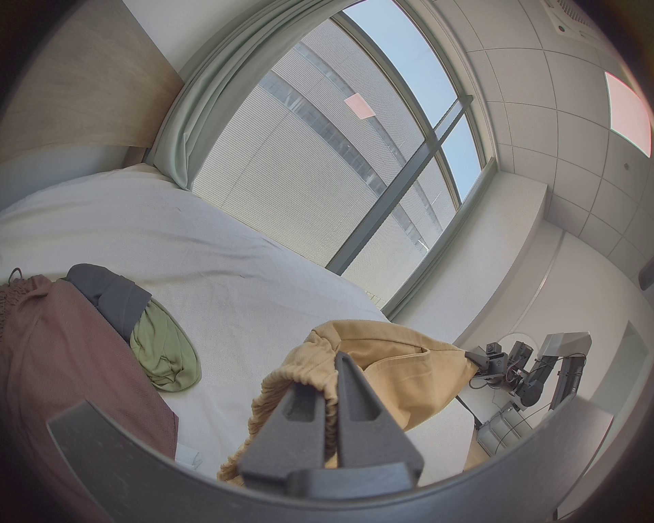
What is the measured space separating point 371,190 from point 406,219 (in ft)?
1.620

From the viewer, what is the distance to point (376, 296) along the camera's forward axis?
1.984 metres

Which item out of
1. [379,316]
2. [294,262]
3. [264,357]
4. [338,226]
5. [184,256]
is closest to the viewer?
[264,357]

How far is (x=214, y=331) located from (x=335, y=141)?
132.5 cm

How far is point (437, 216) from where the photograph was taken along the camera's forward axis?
72.22 inches

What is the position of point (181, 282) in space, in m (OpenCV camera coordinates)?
(-0.333, 0.048, 0.332)

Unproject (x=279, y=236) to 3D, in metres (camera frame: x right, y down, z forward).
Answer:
(-0.358, -0.189, 1.305)

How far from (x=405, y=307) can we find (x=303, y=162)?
190.6cm

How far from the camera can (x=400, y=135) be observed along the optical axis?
1285mm

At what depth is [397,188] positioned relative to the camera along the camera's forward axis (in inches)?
56.51

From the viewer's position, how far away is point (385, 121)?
1173 millimetres

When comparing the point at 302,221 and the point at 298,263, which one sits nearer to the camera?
the point at 298,263

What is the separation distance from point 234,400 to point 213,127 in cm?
110.9

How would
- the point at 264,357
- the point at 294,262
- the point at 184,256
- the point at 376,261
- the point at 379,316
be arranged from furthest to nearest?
the point at 376,261
the point at 379,316
the point at 294,262
the point at 184,256
the point at 264,357

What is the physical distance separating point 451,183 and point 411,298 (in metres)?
1.439

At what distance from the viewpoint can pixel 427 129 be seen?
1296 millimetres

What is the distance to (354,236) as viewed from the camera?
1.566 meters

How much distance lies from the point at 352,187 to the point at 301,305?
1097mm

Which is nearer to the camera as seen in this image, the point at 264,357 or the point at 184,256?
the point at 264,357

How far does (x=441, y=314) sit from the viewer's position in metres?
1.718

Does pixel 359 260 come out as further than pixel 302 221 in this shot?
Yes

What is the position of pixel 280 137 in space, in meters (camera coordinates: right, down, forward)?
(-0.294, -0.789, 0.961)

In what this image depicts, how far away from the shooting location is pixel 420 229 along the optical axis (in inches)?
70.77
